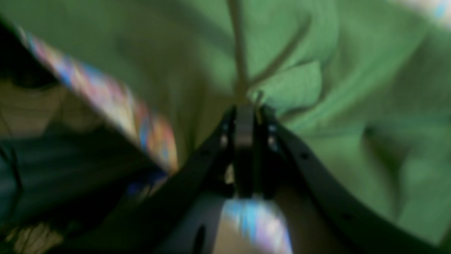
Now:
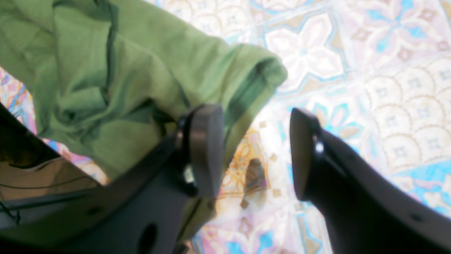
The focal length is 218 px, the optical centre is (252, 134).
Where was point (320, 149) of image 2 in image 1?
moved
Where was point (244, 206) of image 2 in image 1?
hidden
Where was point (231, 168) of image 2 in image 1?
hidden
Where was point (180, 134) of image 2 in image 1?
on the gripper
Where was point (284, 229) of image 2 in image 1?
hidden
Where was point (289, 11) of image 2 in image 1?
out of view
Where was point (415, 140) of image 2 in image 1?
out of view
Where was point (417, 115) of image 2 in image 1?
out of view
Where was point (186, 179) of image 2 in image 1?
on the gripper
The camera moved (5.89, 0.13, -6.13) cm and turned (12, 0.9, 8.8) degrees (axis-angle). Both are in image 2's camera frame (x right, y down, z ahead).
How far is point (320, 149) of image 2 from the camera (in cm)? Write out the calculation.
Same point in image 1: it moved, so can't triangulate
Depth ≈ 8.1 cm
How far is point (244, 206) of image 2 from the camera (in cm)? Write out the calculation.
Same point in image 1: hidden, so can't triangulate
Depth ≈ 20.7 cm
